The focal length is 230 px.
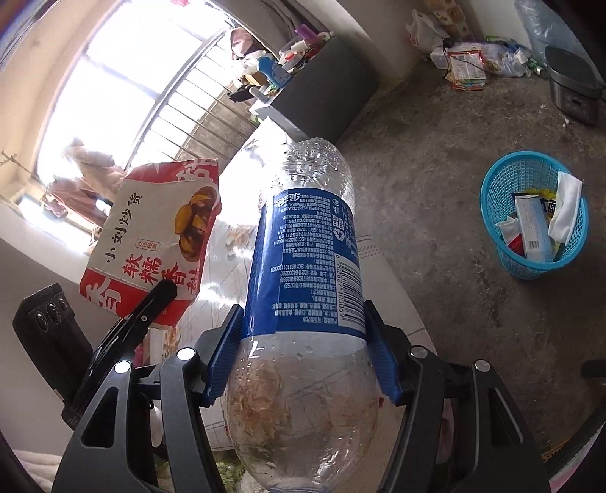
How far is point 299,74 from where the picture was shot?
0.86 m

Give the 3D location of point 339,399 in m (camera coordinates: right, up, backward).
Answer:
(0.015, -0.056, -0.074)

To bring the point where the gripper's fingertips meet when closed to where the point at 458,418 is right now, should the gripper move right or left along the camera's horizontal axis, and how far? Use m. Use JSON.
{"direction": "right", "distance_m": 0.057}

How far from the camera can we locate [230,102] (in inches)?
76.54

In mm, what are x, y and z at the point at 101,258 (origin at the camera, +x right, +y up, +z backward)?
(-196, -8, -168)

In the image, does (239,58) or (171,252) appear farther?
(239,58)

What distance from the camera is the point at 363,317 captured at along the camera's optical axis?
101 mm

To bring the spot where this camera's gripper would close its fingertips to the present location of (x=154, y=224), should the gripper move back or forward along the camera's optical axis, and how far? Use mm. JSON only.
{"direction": "forward", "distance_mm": 56}

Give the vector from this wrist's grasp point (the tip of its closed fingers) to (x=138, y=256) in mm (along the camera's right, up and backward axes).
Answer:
(-147, 31, -44)

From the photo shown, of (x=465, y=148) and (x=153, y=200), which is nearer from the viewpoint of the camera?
(x=153, y=200)

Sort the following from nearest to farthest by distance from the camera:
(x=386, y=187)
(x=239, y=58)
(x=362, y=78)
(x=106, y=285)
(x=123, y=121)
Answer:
(x=106, y=285) < (x=386, y=187) < (x=362, y=78) < (x=239, y=58) < (x=123, y=121)

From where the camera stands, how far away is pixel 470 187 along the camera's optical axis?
0.56 metres

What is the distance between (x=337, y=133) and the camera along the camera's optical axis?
111.8 cm

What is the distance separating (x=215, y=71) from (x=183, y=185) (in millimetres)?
2355

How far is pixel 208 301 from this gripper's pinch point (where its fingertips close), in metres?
0.27

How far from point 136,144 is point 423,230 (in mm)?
2548

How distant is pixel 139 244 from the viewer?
17.8 cm

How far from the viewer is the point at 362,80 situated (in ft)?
3.28

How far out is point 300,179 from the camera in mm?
129

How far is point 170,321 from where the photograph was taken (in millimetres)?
168

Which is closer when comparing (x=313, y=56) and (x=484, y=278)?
(x=484, y=278)

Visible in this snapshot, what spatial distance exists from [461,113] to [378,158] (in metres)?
0.43

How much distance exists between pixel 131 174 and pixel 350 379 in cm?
27.6

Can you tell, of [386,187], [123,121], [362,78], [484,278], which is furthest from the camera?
[123,121]

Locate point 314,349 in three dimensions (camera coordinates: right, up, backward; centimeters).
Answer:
(0.5, -3.6, -8.0)

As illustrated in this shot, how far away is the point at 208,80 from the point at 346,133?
1.67m

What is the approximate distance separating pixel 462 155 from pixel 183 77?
236.6cm
